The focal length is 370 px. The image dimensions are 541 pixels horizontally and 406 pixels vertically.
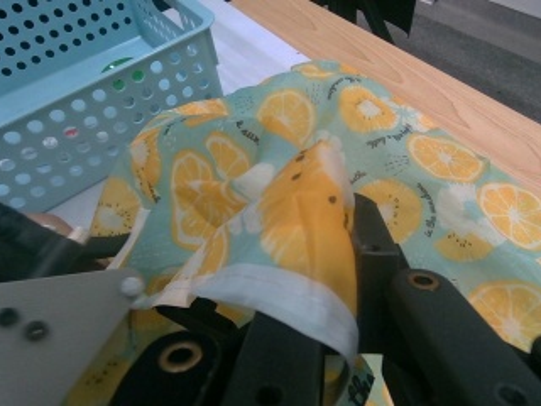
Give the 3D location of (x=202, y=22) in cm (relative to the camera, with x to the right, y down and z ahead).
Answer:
(-5.2, -13.8, 28.7)

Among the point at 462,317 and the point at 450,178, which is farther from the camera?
the point at 450,178

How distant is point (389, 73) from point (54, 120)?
30.0 centimetres

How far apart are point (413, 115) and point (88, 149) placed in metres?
0.243

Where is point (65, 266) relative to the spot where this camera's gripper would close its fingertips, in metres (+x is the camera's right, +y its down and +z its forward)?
(-0.096, 0.017, 0.034)

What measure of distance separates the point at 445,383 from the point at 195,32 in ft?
0.905

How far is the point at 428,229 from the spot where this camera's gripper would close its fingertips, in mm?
137

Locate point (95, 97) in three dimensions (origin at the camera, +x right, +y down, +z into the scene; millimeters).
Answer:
(-118, -72, 261)

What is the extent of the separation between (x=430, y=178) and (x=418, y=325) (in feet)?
0.623

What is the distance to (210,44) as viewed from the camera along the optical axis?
0.285 m

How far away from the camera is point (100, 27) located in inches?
16.47

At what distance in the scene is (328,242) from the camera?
0.262 feet

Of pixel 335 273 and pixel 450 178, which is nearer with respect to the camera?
pixel 335 273

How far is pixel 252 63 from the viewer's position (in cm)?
38.5

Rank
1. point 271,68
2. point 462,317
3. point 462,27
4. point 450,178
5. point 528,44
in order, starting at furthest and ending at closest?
point 462,27
point 528,44
point 271,68
point 450,178
point 462,317

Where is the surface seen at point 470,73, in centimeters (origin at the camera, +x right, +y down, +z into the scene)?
(73.3, -47.4, 127.5)

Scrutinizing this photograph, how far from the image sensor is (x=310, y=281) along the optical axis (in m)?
0.072

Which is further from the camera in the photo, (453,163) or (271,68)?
(271,68)

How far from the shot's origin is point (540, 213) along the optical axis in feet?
0.706

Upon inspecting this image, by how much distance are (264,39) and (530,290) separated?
349 mm

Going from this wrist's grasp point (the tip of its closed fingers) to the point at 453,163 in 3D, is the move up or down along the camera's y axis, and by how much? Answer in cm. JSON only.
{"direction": "up", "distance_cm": 3.3}

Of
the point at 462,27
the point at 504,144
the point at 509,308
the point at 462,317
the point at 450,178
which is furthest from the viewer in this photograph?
the point at 462,27

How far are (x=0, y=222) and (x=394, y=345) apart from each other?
136 millimetres

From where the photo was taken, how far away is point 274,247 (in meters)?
0.080

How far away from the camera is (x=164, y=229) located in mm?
180

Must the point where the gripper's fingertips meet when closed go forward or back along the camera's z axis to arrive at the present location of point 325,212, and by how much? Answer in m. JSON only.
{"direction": "back", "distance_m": 0.024}

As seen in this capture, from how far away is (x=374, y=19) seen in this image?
50.16 inches
